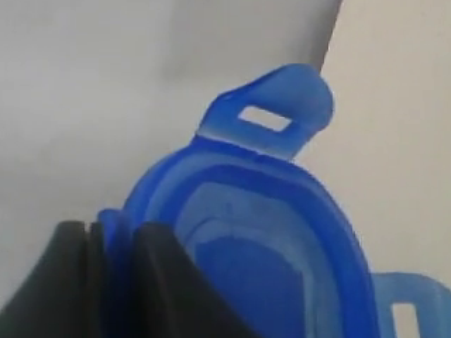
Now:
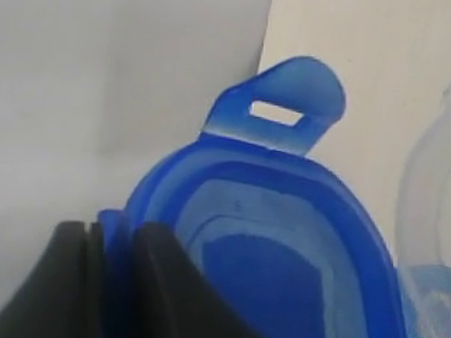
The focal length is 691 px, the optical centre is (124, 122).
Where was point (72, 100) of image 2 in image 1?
[139, 19]
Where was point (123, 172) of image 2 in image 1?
[187, 102]
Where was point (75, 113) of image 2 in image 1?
[141, 34]
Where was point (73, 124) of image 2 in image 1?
[139, 46]
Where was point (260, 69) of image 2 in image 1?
out of view
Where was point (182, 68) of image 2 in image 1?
out of view
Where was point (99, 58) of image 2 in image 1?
out of view
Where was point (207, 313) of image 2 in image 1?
on the gripper
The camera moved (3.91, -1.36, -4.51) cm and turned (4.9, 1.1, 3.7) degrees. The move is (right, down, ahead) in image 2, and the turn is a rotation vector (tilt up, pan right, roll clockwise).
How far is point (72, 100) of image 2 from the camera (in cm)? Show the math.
Match in image 1: (139, 19)
Lens distortion: small
Without the rotation = (139, 19) rotated by (-4.9, -1.1, -3.7) degrees = (121, 78)
Parallax in x = 121 − 72 = 49 px
Pixels from centre = 121 − 124 = -3 px
Depth = (focal length × move right − pixels from centre × move ahead) / parallax = (691 × 3.91 − (-3) × (-4.51)) / 49 = (2701.81 − 13.53) / 49 = 2688.28 / 49 = 54.9 cm
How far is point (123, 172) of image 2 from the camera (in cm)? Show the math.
Match in image 1: (187, 102)
Lens distortion: small
Without the rotation = (187, 102) rotated by (-4.9, -1.1, -3.7) degrees = (174, 157)
Parallax in x = 174 − 123 = 51 px
Pixels from centre = 174 − 124 = 50 px
Depth = (focal length × move right − pixels from centre × move ahead) / parallax = (691 × 3.91 − 50 × (-4.51)) / 51 = (2701.81 − (-225.5)) / 51 = 2927.31 / 51 = 57.4 cm
